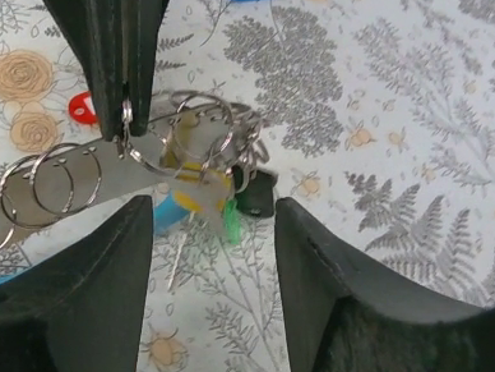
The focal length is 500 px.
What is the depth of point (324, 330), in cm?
8.3
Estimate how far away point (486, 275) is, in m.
0.311
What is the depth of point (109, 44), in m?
0.132
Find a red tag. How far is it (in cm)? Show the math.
Pixel: (81, 106)
Opposite edges: (77, 94), (85, 124)
Span in the image = sqrt((85 - 77)**2 + (124 - 94)**2) = 31 px
Real span ~ 2.0 cm
Depth = focal length * real span / span in the image = 500 * 2.0 / 31 = 32.3 cm
